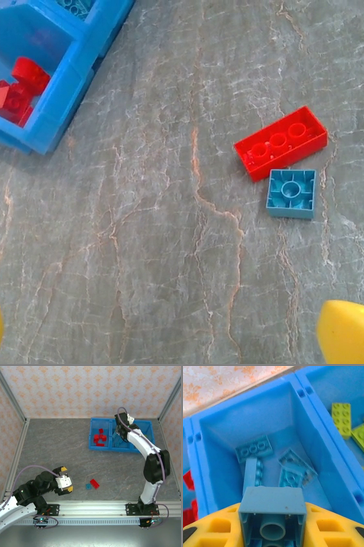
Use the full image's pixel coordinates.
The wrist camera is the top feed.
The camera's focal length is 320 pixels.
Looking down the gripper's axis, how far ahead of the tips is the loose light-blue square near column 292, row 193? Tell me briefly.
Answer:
Around 5.9 in to go.
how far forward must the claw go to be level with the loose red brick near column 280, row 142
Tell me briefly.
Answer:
Around 7.2 in forward.
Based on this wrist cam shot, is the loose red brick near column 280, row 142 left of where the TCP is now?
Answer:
No.
